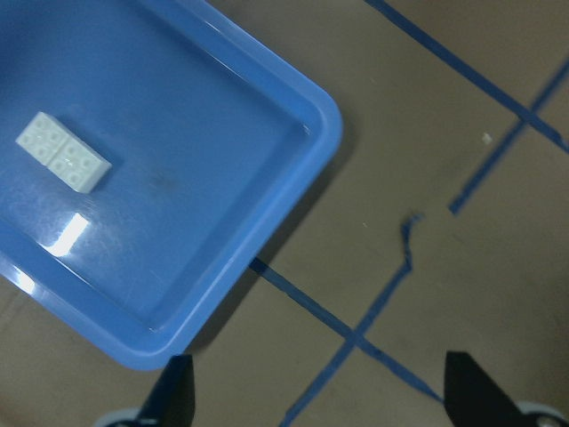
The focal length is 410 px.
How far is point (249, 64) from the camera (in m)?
0.332
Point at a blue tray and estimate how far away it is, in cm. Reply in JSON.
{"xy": [214, 133], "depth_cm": 34.5}
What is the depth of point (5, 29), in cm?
34.9
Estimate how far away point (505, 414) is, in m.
0.109
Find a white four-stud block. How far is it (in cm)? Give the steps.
Location: (50, 142)
Opposite edges: (28, 125), (97, 180)
Size in the image = sqrt((97 - 28)**2 + (180 - 125)**2) = 88 px
Actual size ~ 6.8 cm
Distance from the camera = focal length * actual size / size in the image = 410 * 6.8 / 88 = 31.7 cm
